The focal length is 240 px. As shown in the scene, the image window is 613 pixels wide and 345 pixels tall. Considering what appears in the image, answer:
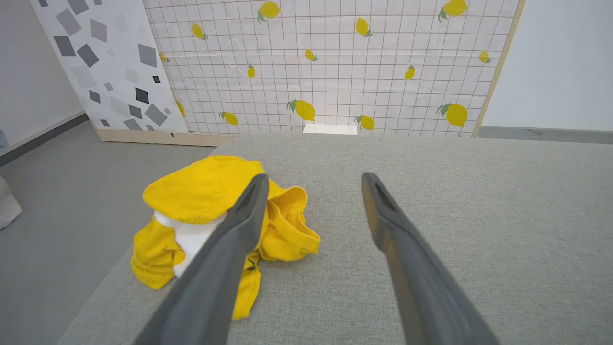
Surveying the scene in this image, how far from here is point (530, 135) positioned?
42.16 inches

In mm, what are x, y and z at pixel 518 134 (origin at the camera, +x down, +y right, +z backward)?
(-140, 1014, -1071)

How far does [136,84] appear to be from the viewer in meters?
1.025

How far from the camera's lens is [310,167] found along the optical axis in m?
0.378

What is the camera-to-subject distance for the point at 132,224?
0.811m

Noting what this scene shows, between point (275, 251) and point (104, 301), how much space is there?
0.596ft

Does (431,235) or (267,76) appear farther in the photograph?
(267,76)

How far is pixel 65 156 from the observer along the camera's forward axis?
119.0cm

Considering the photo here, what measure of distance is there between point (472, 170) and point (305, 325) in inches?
12.60

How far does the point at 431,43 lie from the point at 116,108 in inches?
54.52

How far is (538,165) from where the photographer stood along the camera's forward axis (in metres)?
0.351

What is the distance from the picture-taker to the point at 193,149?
1174 mm

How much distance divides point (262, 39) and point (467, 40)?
70.2 centimetres

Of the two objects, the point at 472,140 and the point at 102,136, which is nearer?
the point at 472,140

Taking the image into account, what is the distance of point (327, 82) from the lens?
2.986 ft

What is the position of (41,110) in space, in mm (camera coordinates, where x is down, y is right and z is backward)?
(-307, -1503, -1277)

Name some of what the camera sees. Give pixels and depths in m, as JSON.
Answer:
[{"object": "garment", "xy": [201, 191], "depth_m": 0.220}]

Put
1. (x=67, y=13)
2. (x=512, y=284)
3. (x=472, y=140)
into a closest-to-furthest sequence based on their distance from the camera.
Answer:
(x=512, y=284), (x=472, y=140), (x=67, y=13)
